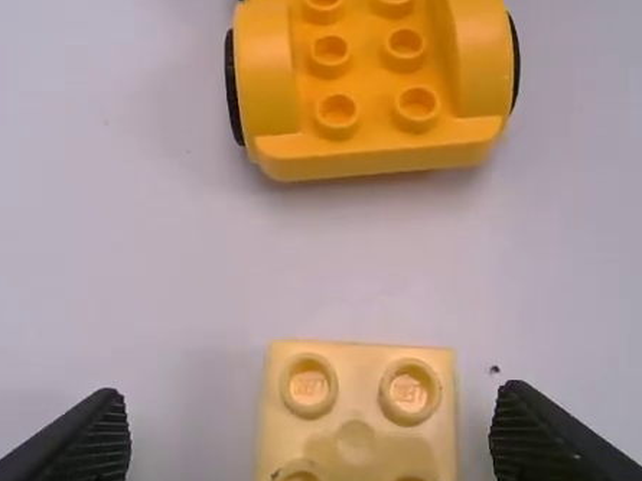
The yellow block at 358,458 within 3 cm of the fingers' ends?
yes
